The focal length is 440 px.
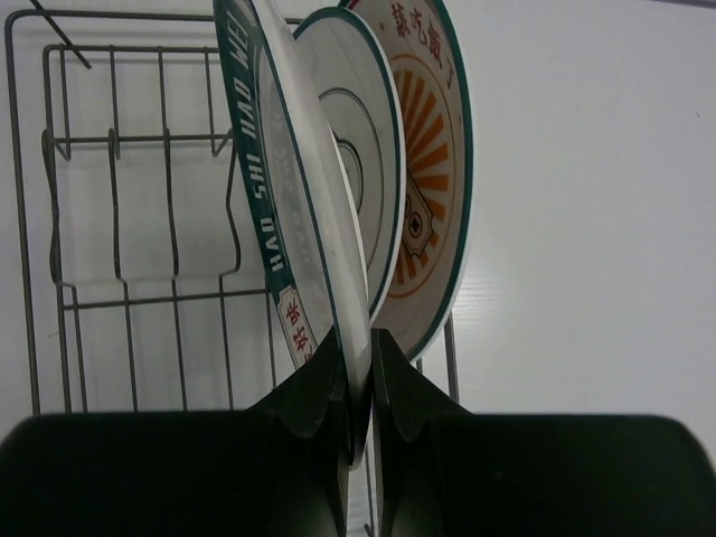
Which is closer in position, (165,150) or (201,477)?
(201,477)

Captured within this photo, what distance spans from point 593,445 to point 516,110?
1.285 feet

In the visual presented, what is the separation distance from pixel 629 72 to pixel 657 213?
0.132 m

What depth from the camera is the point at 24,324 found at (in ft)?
0.974

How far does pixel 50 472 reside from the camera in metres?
0.031

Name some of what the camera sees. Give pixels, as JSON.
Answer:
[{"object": "blue-rimmed plate", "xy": [280, 201]}]

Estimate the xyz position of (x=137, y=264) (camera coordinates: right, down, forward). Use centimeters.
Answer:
(-16.4, -0.7, 31.2)

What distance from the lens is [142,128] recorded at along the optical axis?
31.6 centimetres

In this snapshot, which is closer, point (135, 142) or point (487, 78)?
point (135, 142)

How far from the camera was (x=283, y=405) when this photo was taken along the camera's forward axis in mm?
82

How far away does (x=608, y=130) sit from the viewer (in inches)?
15.43

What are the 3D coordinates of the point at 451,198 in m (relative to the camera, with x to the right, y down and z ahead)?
(0.035, -0.031, 0.179)

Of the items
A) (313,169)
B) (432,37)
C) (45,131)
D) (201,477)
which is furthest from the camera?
(45,131)

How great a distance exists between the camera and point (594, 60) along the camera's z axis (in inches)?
15.46

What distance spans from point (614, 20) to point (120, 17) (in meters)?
0.415

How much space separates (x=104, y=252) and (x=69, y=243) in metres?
0.023

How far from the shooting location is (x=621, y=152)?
0.394m

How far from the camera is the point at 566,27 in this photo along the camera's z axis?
15.31 inches
